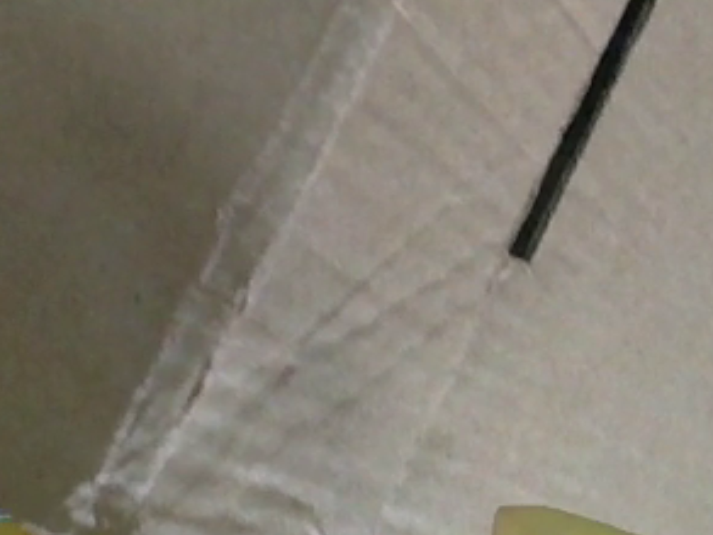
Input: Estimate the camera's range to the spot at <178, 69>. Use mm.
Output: Somewhere near 88 mm.
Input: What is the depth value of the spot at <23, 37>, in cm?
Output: Roughly 8.3 cm from the viewpoint.
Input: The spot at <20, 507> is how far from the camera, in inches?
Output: The spot at <20, 507> sits about 3.3 in away.
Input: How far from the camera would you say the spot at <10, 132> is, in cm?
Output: It's roughly 8.3 cm from the lens.
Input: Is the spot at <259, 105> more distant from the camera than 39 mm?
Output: Yes.
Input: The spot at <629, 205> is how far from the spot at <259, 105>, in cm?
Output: They're about 7.7 cm apart.
